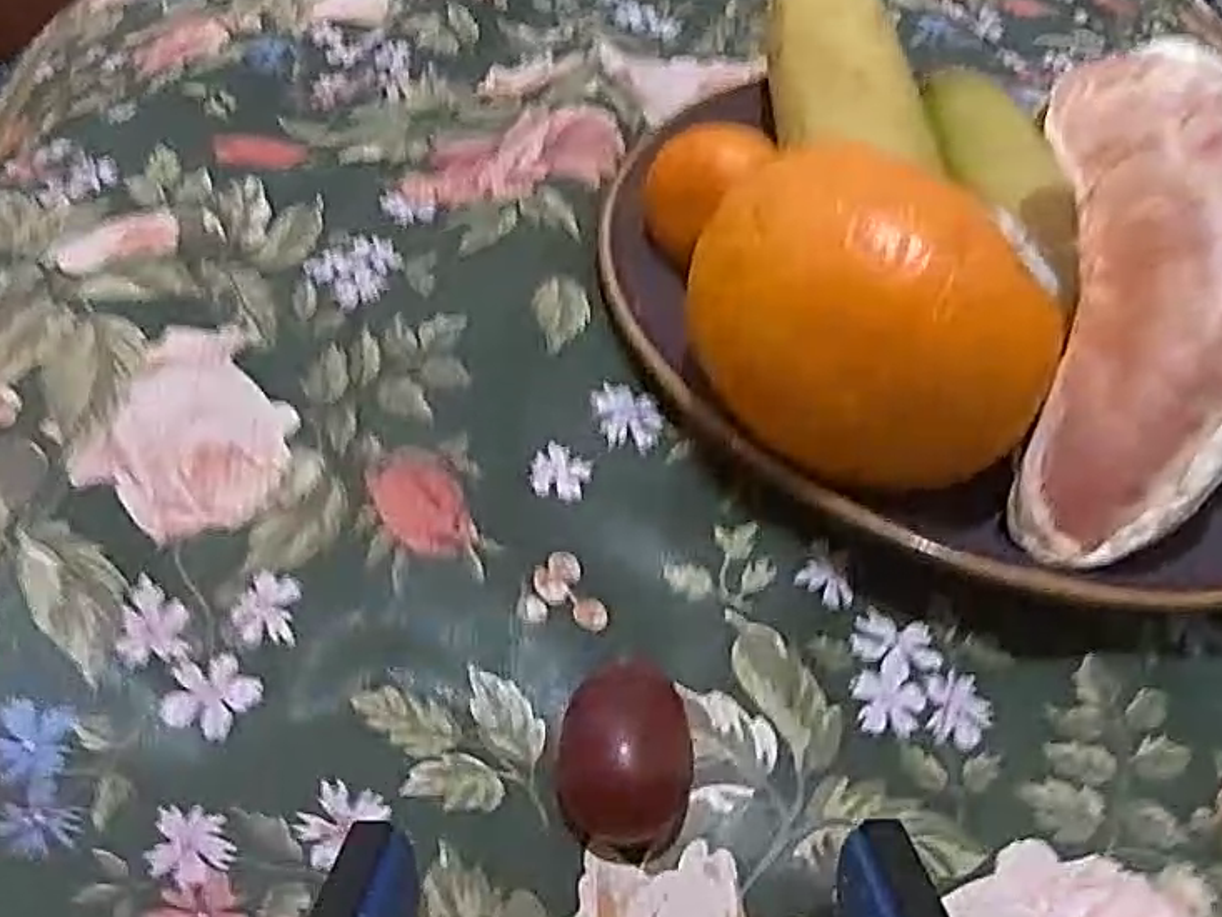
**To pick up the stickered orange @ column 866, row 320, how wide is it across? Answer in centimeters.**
Roughly 6.1 cm

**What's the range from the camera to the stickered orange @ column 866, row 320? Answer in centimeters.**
Roughly 14.6 cm

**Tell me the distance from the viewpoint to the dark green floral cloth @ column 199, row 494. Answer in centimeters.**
Roughly 16.9 cm

